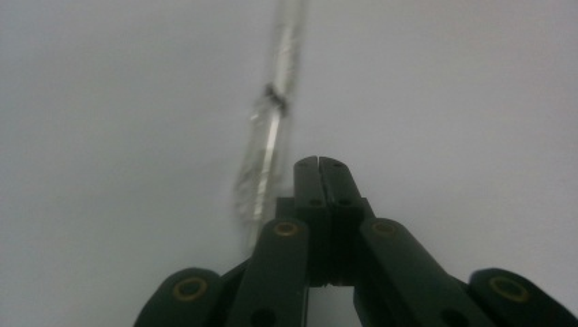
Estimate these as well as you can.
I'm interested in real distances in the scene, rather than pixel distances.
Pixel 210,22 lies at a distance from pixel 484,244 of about 15.7 centimeters.
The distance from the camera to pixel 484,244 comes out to 12.6 centimeters.
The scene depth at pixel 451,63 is 15.0 centimeters.
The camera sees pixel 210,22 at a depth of 13.5 centimeters.
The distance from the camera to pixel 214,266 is 10.9 centimeters.
